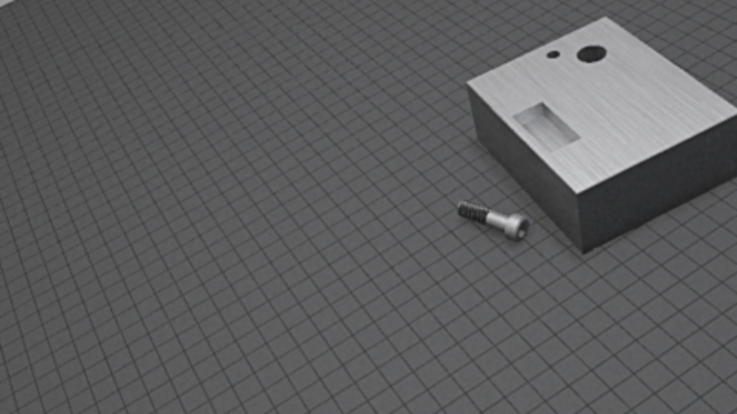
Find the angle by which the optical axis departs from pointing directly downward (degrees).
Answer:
48 deg
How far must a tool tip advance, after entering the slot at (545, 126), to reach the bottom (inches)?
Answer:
0.4 in
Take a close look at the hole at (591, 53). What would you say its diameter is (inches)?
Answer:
0.7 in
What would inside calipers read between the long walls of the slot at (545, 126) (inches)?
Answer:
0.8 in
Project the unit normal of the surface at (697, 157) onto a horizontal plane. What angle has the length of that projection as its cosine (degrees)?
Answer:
0 deg
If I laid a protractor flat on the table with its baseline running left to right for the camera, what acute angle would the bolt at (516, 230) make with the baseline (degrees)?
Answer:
39 deg
